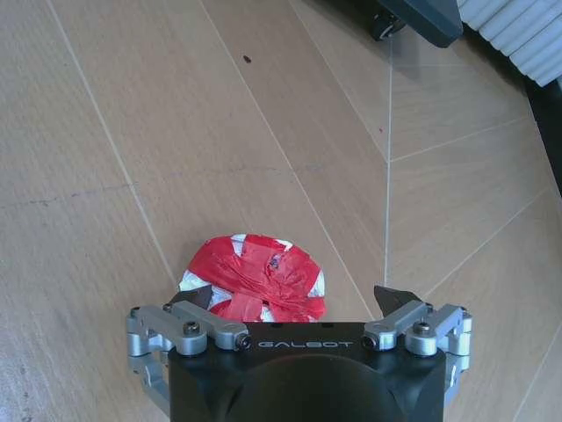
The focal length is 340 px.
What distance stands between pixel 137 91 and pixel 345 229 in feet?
0.701

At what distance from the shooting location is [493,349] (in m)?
0.364

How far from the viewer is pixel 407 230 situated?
1.215 ft

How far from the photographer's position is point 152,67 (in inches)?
11.21

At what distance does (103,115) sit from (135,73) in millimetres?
51

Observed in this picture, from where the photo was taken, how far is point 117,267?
21.3 cm

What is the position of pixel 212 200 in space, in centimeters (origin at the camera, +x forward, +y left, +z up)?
(26.5, 4.8, 0.9)

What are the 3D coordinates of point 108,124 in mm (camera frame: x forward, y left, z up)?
(246, 120, 64)

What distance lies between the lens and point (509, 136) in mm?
630

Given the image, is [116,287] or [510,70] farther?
[510,70]

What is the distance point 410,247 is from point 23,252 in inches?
13.03

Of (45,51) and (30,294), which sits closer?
(30,294)

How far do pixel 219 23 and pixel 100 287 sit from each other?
0.282 metres

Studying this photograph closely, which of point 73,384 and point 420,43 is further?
point 420,43

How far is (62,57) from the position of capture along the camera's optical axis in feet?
0.815

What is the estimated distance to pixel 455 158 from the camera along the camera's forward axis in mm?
489

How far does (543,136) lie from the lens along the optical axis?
72.4 cm
